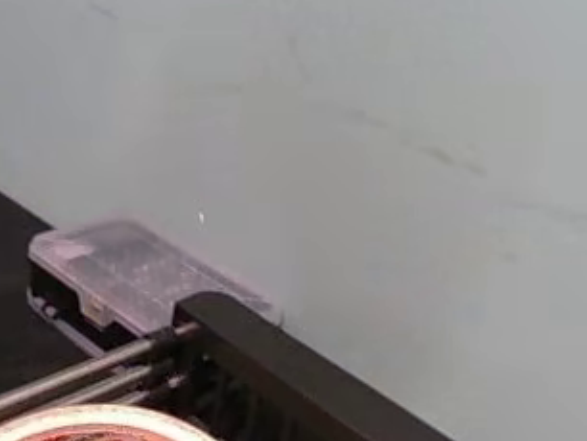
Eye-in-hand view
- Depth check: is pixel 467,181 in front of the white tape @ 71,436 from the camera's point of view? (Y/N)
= N
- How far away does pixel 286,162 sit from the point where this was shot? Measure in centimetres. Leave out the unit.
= 45.9
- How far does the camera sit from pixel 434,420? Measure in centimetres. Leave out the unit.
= 42.1
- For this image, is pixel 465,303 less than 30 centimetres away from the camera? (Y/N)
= N
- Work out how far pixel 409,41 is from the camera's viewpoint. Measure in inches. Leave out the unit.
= 15.4
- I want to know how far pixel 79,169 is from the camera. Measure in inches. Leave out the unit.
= 23.6
